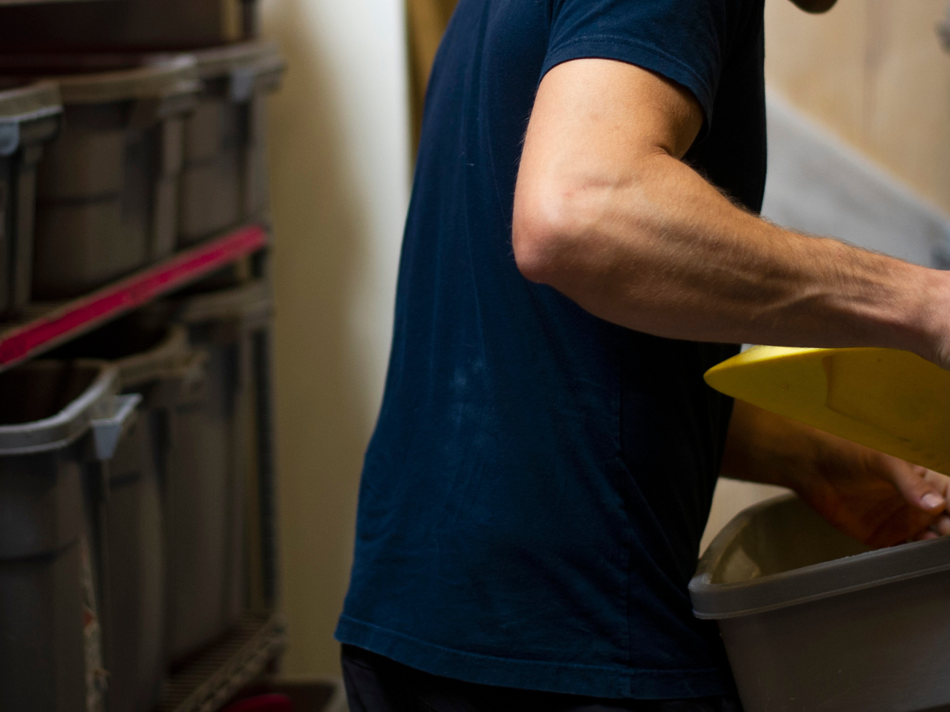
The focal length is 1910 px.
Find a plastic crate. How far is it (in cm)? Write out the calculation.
Pixel: (226, 140)
Edge pixels: (206, 238), (247, 43)
Span in pixels = √((247 − 206)² + (238 − 43)²) = 199 px
Actual span ≈ 22.2 cm
Distance = focal length × actual span / span in pixels = 1910 × 22.2 / 199 = 213.1 cm
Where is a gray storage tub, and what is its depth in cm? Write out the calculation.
Pixel: (218, 470)
Edge pixels: (201, 648), (231, 289)
Span in pixels = √((231 − 201)² + (648 − 289)²) = 360 px
Actual span ≈ 40.5 cm
Distance = focal length × actual span / span in pixels = 1910 × 40.5 / 360 = 214.9 cm
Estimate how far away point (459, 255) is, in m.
1.35
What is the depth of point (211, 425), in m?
2.13
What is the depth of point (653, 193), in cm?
115.1
